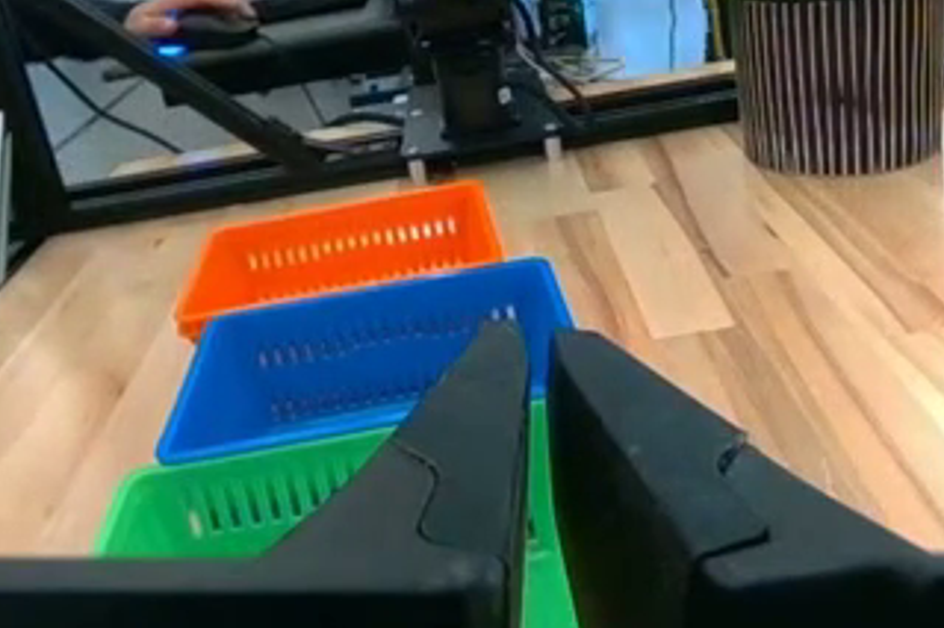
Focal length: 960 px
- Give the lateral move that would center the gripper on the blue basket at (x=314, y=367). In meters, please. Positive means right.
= -0.073
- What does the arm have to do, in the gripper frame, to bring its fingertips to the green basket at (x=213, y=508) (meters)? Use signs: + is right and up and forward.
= [-0.091, -0.152, 0.163]
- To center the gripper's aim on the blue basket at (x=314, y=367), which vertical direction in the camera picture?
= down
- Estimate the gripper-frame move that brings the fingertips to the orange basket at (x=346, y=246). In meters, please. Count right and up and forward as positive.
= [-0.068, -0.143, 0.357]
